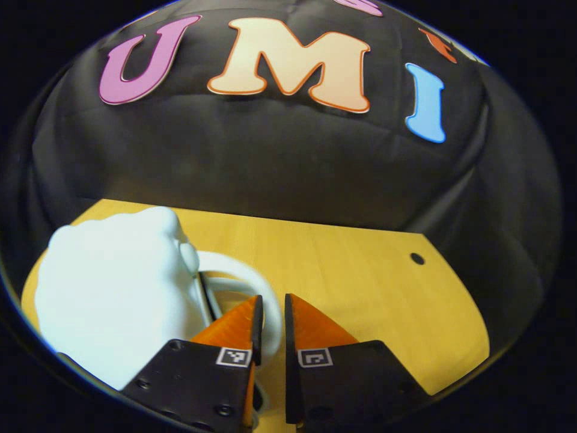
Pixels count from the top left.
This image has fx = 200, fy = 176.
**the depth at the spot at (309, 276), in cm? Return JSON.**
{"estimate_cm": 34.2}

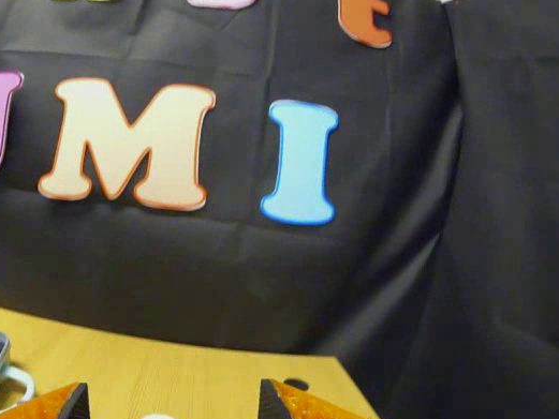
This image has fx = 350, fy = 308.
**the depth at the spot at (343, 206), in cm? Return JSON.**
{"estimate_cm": 80.5}

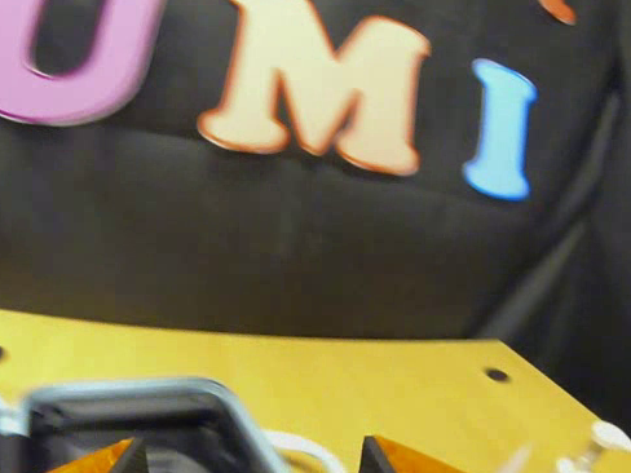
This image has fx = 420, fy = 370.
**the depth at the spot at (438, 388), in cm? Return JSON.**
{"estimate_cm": 61.6}

